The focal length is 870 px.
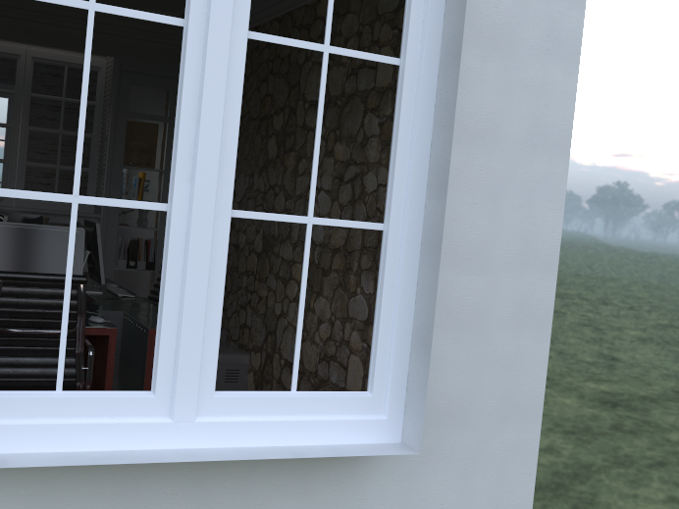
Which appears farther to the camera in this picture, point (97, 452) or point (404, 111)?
point (404, 111)

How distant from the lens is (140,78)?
26.3ft

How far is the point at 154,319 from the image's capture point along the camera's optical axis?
491cm

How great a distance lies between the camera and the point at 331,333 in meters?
5.04

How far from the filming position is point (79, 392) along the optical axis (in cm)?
249

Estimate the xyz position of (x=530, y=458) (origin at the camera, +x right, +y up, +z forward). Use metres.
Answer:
(0.73, -0.78, 3.37)

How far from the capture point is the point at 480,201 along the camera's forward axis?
3.17 m

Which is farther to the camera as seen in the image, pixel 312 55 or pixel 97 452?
pixel 312 55

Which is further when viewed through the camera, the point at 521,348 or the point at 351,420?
the point at 521,348

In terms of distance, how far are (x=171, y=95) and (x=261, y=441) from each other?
5.97m

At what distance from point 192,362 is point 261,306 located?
344cm

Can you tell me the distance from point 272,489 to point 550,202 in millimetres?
1474

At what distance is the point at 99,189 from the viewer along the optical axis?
8.08 meters

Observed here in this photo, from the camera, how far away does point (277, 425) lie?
274cm

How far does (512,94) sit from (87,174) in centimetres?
588

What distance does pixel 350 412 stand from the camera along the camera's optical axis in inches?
113

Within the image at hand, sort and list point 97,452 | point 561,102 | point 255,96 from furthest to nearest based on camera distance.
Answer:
1. point 255,96
2. point 561,102
3. point 97,452

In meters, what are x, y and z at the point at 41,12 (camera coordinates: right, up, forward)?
(-2.61, 2.12, 7.50)

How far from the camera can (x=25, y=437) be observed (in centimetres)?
241

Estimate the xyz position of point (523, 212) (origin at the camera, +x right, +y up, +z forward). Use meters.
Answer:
(0.68, 0.16, 3.26)

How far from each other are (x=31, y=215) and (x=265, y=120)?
1791 mm

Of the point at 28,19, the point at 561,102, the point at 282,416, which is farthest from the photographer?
the point at 28,19

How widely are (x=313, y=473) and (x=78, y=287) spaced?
172 cm
